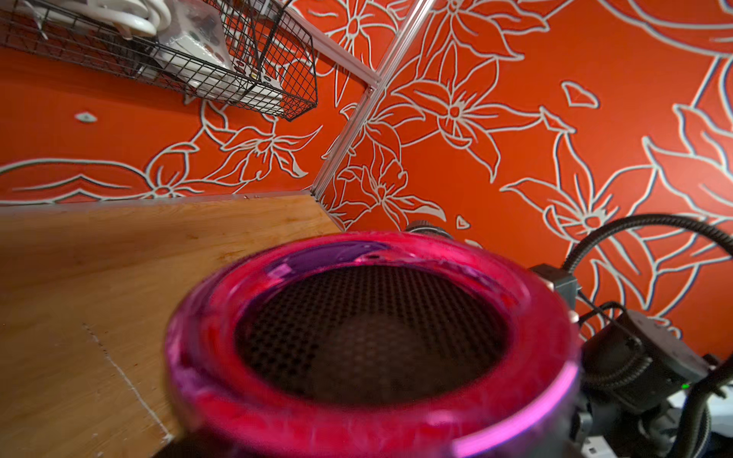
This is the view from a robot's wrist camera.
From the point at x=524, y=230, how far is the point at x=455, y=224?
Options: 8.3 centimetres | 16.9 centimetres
16.9 centimetres
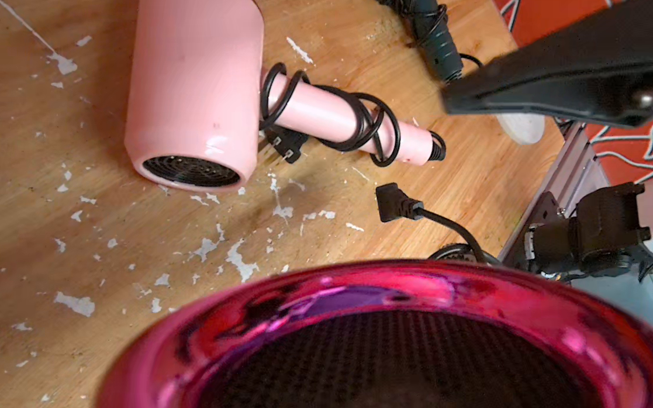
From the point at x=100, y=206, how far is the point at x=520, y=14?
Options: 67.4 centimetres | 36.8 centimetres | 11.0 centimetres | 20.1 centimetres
67.4 centimetres
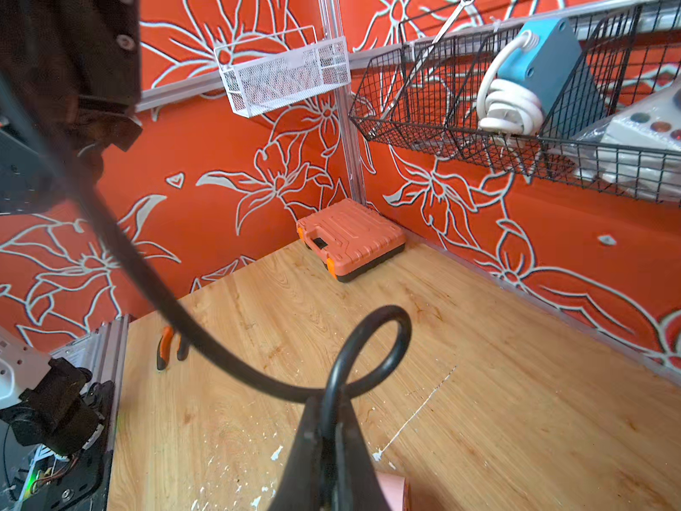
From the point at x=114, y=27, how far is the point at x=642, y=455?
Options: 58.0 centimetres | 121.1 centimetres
58.0 centimetres
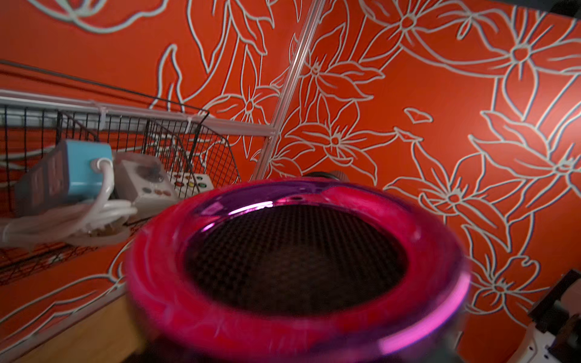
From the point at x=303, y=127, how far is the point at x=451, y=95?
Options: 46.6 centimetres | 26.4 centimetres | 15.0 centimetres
46.6 centimetres
